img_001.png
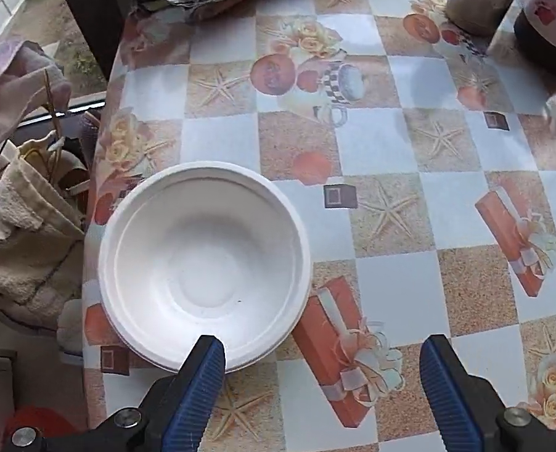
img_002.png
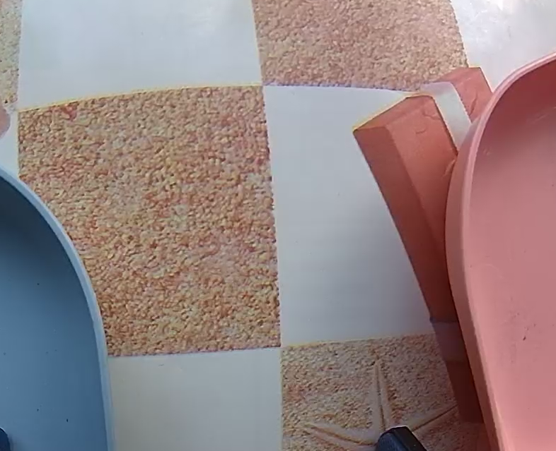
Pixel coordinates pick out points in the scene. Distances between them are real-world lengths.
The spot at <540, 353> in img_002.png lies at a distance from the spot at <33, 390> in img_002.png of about 17.7 cm.
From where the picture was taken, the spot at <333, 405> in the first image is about 22.8 cm away.
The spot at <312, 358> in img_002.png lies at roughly 13.2 cm from the camera.
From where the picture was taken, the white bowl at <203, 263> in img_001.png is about 26.1 cm away.
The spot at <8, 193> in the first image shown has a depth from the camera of 29.7 cm.
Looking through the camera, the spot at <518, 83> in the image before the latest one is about 32.0 cm away.
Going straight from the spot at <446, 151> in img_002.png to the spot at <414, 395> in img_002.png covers 8.3 cm.
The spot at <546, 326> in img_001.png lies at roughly 23.7 cm from the camera.
